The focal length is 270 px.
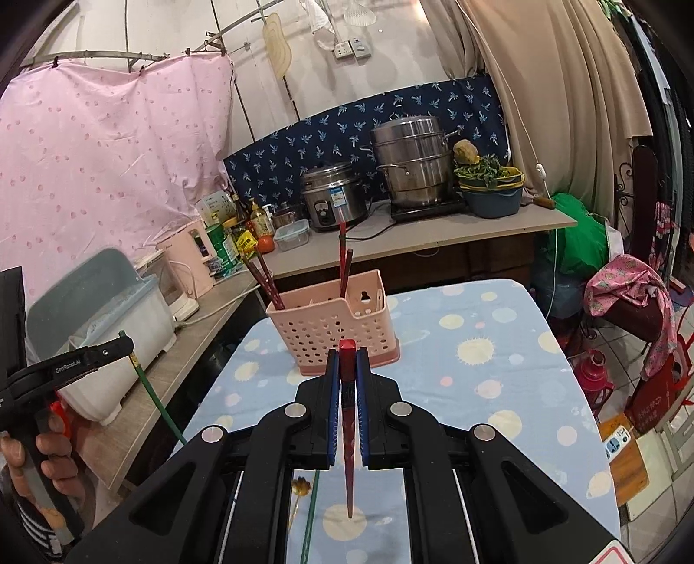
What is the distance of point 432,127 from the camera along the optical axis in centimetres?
76.1

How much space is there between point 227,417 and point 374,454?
469mm

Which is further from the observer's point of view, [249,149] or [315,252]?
[249,149]

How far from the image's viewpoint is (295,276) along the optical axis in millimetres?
970

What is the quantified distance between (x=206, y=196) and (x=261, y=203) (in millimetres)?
335

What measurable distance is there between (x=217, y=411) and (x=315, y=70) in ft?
4.895

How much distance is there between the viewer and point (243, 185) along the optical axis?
4.366 ft

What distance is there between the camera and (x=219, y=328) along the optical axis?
2.050 feet

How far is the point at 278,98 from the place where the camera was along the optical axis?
112.6 centimetres

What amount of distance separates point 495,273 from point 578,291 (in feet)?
1.395

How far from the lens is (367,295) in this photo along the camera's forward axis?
1.470ft

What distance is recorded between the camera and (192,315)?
71.6 cm

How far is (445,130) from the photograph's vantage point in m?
1.031

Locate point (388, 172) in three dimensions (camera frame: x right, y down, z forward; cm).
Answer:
(14.0, -42.0, 88.2)

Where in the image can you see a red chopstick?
[348,434]

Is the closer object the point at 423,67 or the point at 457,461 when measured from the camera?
the point at 457,461

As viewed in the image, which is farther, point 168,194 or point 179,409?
point 168,194

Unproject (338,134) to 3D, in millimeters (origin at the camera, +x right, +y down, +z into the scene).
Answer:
(-49, -740, 1112)
